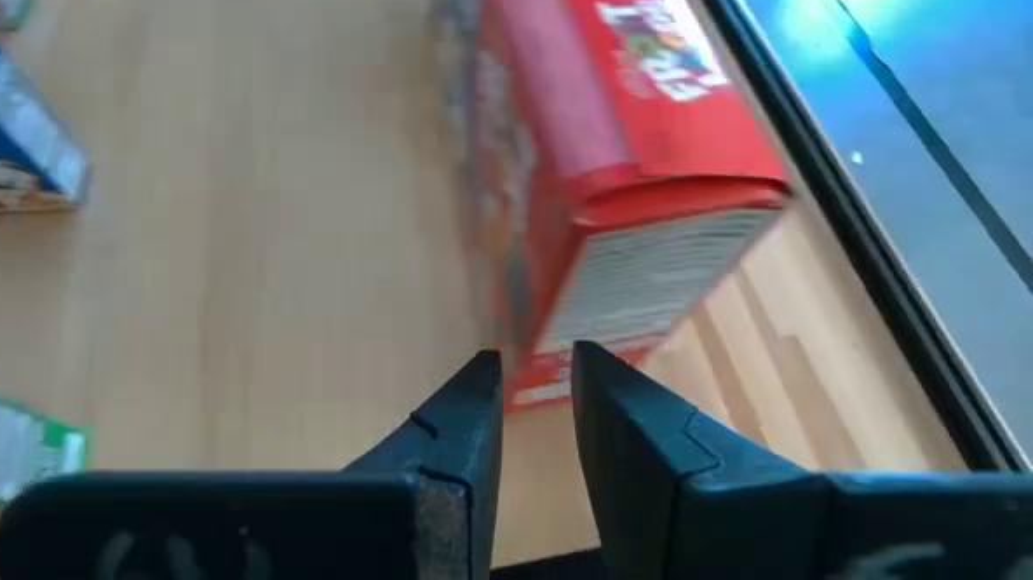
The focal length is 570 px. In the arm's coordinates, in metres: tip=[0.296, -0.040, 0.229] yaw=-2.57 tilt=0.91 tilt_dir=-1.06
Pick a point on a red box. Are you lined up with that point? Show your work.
Red box: at (617, 161)
Going straight down, the gripper lands at: (473, 524)
Error right in the image ≈ 0.008 m
Error up in the image ≈ 0.024 m
Image right, in the arm's axes = (cos(yaw), sin(yaw)) = (cos(-2.57), sin(-2.57)) = (-0.841, -0.541)
Image up, in the arm's axes = (-sin(yaw), cos(yaw)) = (0.541, -0.841)
Move = error right × image right + error up × image up = 0.008 × (-0.841, -0.541) + 0.024 × (0.541, -0.841) = (0.006, -0.025) m
Goal = tip + move = (0.296, -0.040) + (0.006, -0.025) = (0.302, -0.065) m
Length of the move = √(0.006² + (-0.025)²) = 0.026 m
Lined up (within 0.02 m)? 0.026 ≥ 0.02, so no
